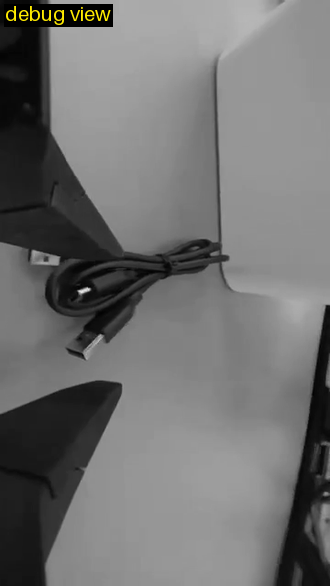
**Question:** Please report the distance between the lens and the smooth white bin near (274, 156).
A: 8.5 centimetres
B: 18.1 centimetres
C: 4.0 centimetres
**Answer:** B

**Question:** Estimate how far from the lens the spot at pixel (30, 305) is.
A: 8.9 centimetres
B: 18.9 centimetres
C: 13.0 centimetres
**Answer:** C

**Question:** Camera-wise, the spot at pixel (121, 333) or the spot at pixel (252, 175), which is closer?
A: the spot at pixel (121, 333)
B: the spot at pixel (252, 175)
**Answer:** A

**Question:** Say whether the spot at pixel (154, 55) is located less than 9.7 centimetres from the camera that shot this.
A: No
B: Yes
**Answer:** A

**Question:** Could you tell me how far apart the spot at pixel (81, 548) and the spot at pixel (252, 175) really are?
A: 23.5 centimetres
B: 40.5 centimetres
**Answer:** A

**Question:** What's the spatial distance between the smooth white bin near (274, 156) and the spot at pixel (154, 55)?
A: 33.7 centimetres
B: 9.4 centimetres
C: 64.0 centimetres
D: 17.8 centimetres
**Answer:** B

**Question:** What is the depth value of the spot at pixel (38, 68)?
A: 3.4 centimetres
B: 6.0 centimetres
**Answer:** A

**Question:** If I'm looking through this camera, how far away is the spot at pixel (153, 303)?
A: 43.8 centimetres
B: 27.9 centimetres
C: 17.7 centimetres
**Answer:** C

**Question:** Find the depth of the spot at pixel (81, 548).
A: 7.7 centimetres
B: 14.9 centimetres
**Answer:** B

